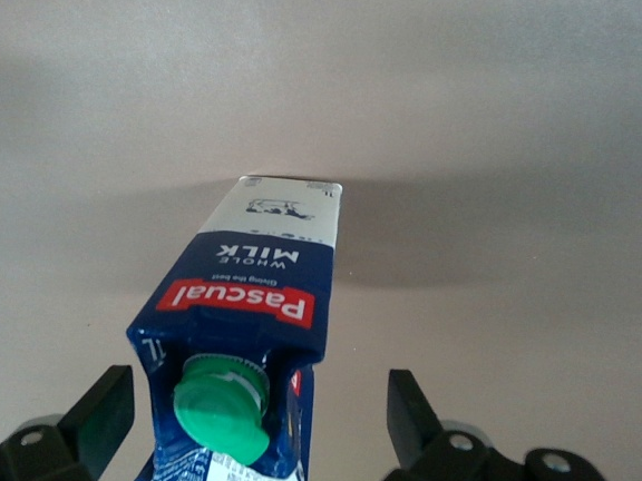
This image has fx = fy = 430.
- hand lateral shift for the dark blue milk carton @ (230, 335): Left 0.009 m.
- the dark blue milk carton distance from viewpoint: 0.141 m.
